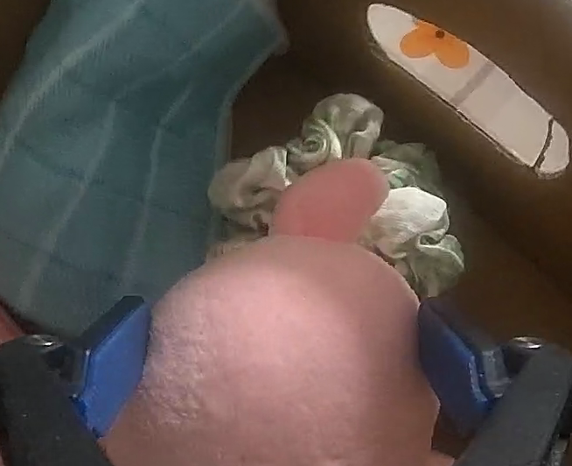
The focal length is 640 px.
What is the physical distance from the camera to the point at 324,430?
11.1 centimetres

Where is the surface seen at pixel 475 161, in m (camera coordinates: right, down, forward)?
(0.061, -0.022, 0.203)

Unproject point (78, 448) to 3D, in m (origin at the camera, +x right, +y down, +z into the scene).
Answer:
(-0.023, 0.025, 0.069)

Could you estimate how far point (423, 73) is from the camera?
194mm

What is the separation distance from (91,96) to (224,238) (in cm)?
6.4

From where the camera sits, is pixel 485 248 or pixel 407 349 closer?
pixel 407 349

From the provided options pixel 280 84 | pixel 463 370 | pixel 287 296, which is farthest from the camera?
pixel 280 84

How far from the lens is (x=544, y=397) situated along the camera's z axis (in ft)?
0.258

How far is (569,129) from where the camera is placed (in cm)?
15.9

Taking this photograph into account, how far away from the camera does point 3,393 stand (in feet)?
0.258

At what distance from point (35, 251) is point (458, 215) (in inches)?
5.60

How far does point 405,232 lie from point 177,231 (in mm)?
74

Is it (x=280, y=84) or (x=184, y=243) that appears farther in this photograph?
(x=280, y=84)

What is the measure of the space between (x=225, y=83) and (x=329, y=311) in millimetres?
115

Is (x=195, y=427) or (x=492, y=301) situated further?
(x=492, y=301)

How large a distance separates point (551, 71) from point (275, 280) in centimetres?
8.8

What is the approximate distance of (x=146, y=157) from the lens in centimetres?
19.5

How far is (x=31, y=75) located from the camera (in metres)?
0.180

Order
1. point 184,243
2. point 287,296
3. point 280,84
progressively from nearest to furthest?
point 287,296 < point 184,243 < point 280,84

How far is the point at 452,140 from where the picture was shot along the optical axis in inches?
8.05

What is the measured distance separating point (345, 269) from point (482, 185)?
10.4cm

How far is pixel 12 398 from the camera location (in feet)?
0.253

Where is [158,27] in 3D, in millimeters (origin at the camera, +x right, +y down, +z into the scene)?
(-35, -55, 168)
